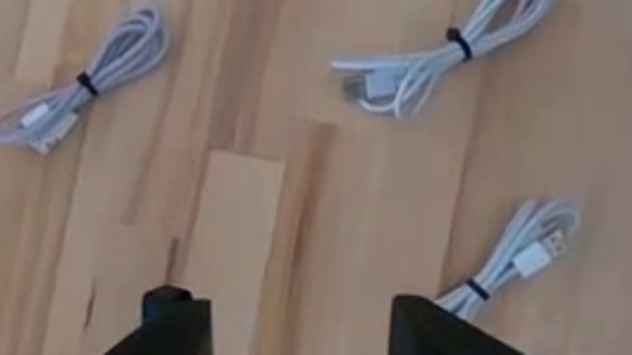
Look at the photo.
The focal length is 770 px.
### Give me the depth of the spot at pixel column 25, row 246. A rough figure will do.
0.42 m

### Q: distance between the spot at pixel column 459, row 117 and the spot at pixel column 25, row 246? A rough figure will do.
0.25 m

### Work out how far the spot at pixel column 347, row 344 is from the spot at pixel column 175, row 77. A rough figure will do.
0.18 m

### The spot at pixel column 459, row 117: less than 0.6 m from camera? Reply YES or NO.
YES

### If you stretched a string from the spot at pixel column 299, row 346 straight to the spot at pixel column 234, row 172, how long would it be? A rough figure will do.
0.10 m

